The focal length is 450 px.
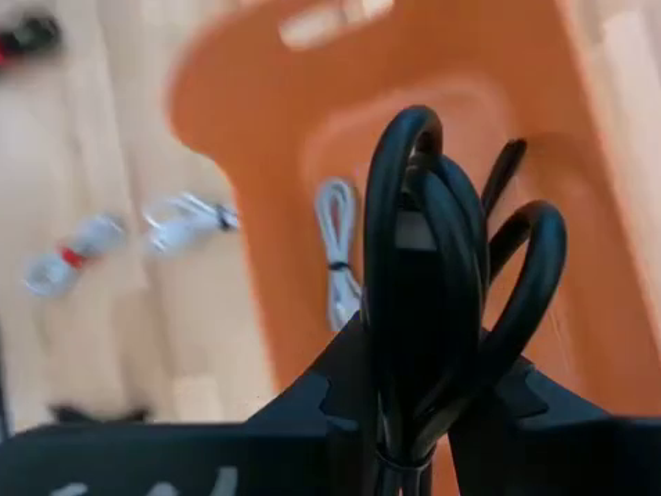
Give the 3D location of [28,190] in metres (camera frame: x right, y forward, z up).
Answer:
(-0.286, 0.449, 0.055)

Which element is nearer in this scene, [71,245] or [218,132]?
[218,132]

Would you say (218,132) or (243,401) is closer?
(218,132)

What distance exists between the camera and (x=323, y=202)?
309 mm

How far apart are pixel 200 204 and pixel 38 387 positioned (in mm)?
253

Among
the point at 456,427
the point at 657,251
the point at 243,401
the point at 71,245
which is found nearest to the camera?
the point at 456,427

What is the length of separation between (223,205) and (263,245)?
0.10 metres

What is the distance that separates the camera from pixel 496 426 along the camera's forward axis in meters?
0.07

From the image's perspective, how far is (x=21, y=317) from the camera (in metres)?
0.45

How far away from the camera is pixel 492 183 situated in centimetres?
27.1

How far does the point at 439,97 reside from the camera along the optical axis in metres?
0.29

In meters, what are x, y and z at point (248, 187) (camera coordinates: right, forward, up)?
(-0.048, 0.275, 0.036)

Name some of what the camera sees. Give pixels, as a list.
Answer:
- coiled black cable [428, 262]

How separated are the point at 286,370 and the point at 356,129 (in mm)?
167

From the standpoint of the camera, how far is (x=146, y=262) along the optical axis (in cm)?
39.1

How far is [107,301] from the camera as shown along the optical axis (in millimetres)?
408

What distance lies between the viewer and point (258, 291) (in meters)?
0.26

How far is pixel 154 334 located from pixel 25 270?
6.42 inches
